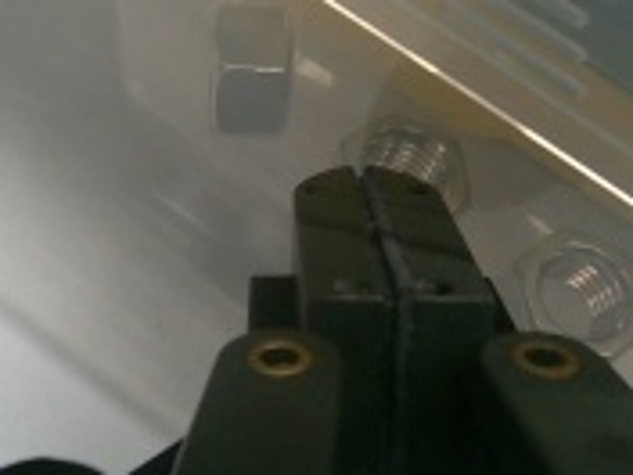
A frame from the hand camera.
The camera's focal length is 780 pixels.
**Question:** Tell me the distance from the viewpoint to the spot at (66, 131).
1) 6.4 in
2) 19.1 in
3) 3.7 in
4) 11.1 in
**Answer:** 1

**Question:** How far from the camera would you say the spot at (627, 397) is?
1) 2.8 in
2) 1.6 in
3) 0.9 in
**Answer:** 1

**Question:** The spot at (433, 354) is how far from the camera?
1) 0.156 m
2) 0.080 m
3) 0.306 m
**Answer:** 2

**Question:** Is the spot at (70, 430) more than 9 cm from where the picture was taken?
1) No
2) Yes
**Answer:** 2

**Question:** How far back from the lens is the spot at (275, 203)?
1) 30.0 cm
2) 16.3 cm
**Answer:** 2

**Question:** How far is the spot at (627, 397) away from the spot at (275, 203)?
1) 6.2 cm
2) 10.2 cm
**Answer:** 2

